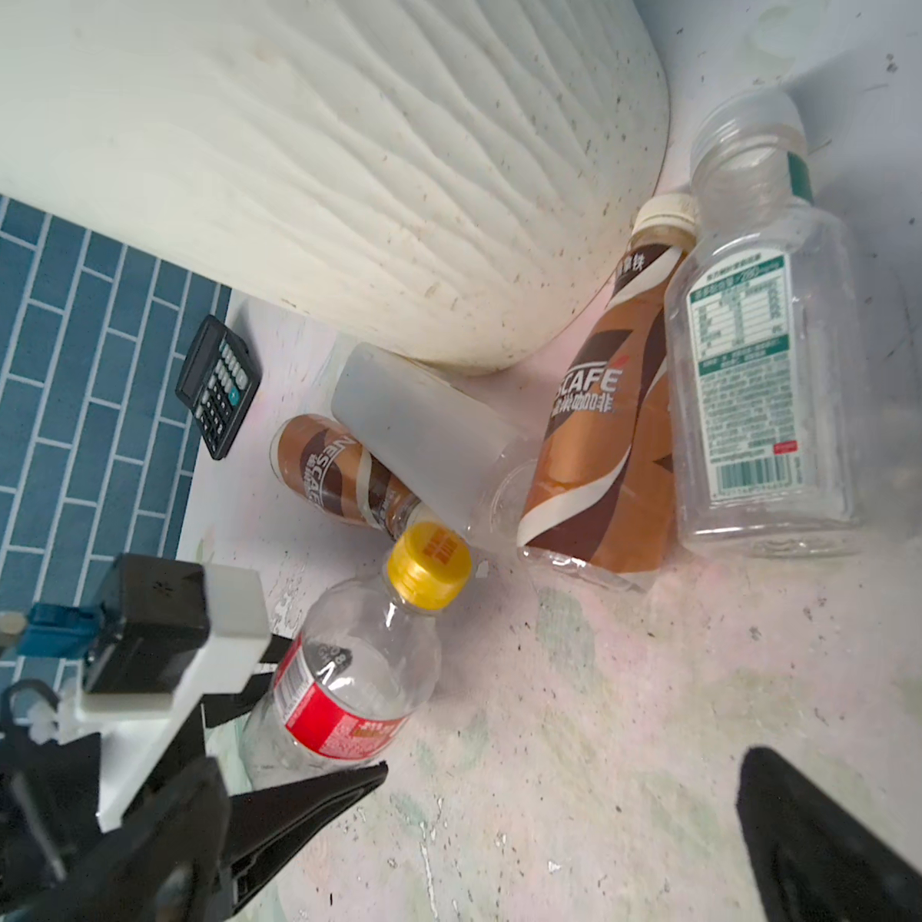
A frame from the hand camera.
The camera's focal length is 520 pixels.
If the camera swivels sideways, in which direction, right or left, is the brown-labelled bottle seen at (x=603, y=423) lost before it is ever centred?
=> left
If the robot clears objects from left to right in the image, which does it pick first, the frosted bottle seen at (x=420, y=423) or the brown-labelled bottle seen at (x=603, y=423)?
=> the frosted bottle
